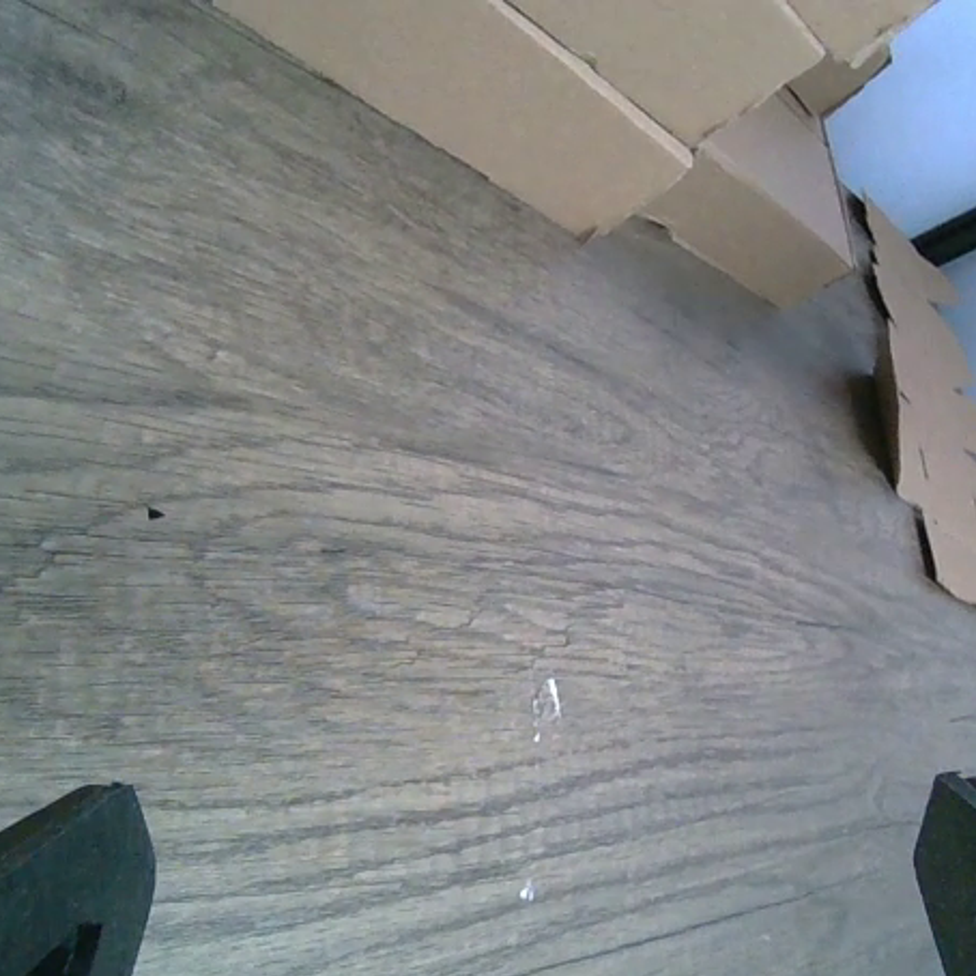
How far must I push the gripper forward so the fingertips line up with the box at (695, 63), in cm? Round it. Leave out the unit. 27
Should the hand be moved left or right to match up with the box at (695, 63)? right
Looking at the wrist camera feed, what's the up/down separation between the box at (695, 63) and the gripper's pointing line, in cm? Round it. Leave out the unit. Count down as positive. -10
